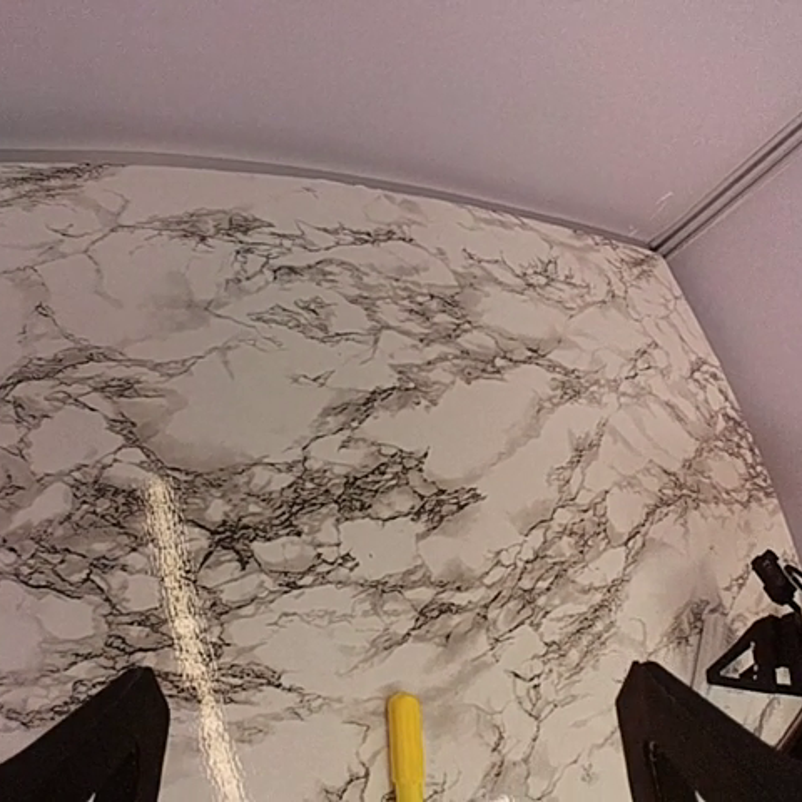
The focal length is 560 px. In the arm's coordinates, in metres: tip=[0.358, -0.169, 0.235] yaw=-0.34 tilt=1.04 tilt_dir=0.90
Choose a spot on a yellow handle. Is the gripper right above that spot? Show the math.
Yellow handle: at (403, 709)
Going straight down, the gripper lands at: (195, 704)
Gap right in the picture ≈ 0.120 m
Gap up in the picture ≈ 0.001 m
Picture right, in the arm's axes = (cos(yaw), sin(yaw)) = (cos(-0.34), sin(-0.34)) = (0.943, -0.333)
Picture up, in the arm's axes = (-sin(yaw), cos(yaw)) = (0.333, 0.943)
Move = gap right · picture right + gap up · picture up = 0.120 · (0.943, -0.333) + 0.001 · (0.333, 0.943) = (0.113, -0.039) m
Target = tip + move = (0.358, -0.169) + (0.113, -0.039) = (0.471, -0.208) m
Distance to move = √(0.113² + (-0.039)²) = 0.120 m
Lined up (within 0.02 m)? 0.120 ≥ 0.02, so no
